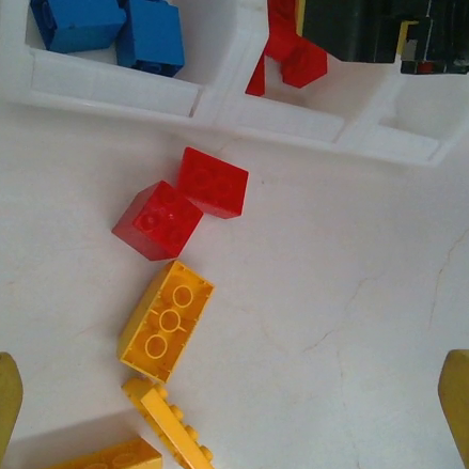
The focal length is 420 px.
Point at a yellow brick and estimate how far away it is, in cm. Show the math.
Position in the image: (162, 322)
Opposite edges: (138, 370), (189, 270)
Size in the image = √((189 - 138)² + (370 - 270)²) = 112 px
Physical size ≈ 6.2 cm
Distance = focal length × physical size / size in the image = 420 × 6.2 / 112 = 23.2 cm
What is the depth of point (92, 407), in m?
0.234
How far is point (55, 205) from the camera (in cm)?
23.8
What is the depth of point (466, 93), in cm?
35.7
